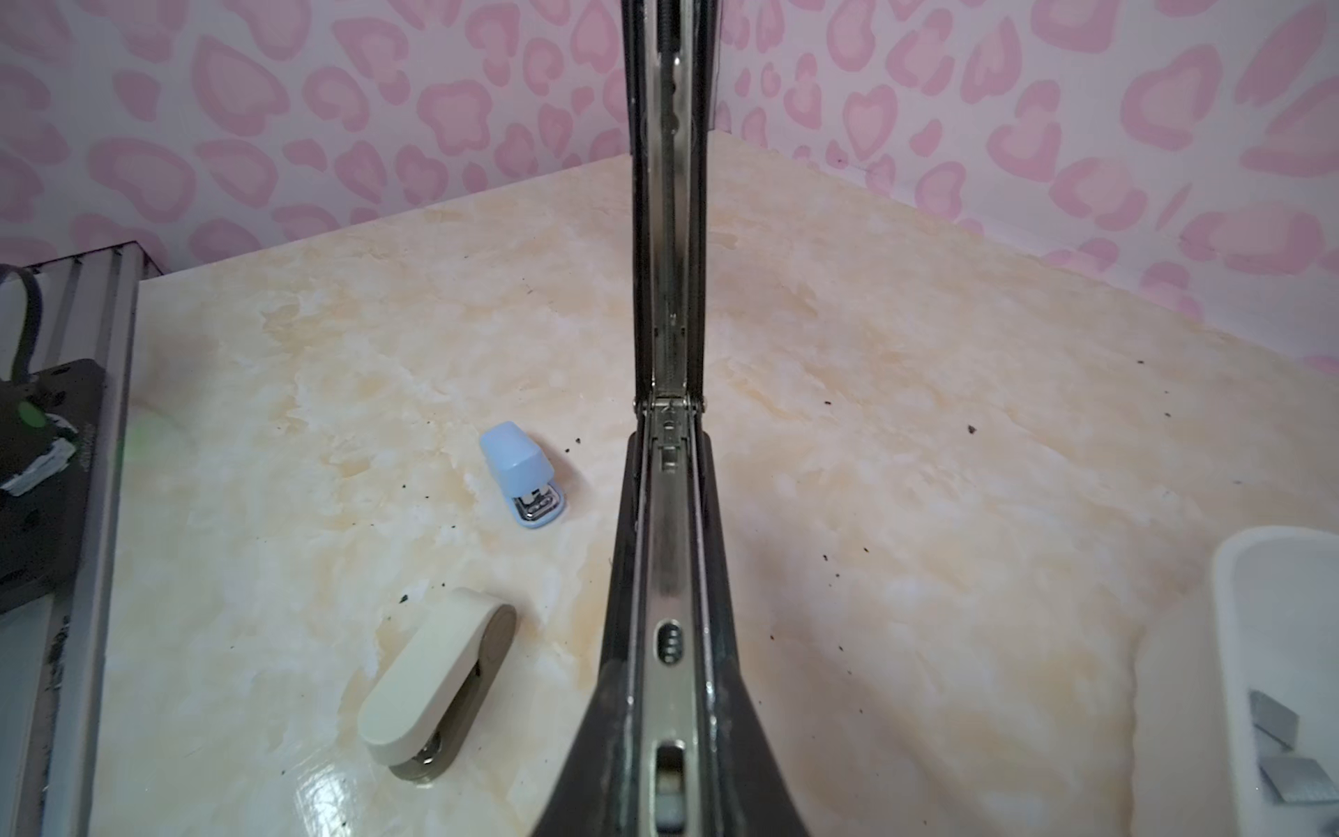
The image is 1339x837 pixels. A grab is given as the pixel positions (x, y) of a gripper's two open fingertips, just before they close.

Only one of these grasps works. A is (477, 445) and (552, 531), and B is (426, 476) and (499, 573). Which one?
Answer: A

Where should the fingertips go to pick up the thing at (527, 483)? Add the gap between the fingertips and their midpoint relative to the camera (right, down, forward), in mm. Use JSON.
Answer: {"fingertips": [[481, 504], [555, 458]], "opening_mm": 47, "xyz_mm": [-83, 32, 266]}

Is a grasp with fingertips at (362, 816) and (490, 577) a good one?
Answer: Yes

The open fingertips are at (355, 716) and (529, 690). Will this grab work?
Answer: Yes

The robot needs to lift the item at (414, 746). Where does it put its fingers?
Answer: [[371, 815], [495, 580]]

